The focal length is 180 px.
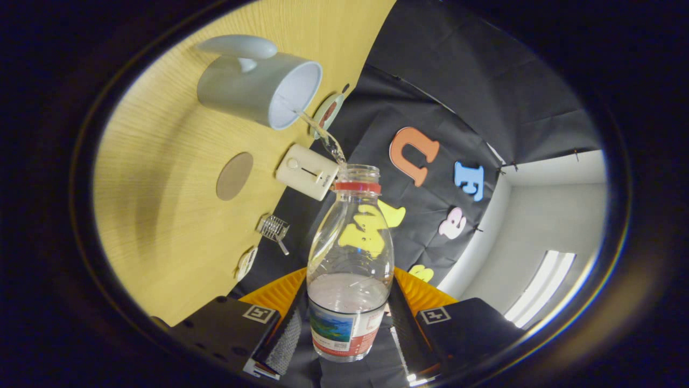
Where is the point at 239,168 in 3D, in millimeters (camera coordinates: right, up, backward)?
(-176, 59, -239)

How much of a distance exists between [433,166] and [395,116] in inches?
15.84

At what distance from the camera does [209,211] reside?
20.4cm

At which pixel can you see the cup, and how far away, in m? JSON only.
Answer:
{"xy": [258, 86], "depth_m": 0.072}

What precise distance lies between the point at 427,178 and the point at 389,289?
98.9cm

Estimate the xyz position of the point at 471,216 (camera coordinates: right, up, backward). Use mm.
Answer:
(938, -137, -1124)

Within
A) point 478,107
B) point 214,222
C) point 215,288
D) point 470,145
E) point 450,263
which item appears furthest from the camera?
point 450,263

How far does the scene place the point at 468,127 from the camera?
920mm

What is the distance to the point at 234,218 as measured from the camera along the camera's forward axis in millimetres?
316

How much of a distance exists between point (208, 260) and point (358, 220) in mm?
334

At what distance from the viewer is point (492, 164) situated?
1.07 meters

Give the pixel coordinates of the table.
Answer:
(161, 215)

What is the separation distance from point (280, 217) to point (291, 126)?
563 millimetres

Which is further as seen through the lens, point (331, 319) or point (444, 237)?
point (444, 237)

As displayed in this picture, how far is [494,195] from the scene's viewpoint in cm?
120.8

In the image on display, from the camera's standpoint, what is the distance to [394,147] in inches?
34.37

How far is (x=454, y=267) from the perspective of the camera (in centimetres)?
122.6

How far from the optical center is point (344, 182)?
0.354 feet

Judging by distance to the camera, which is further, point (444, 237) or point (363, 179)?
point (444, 237)
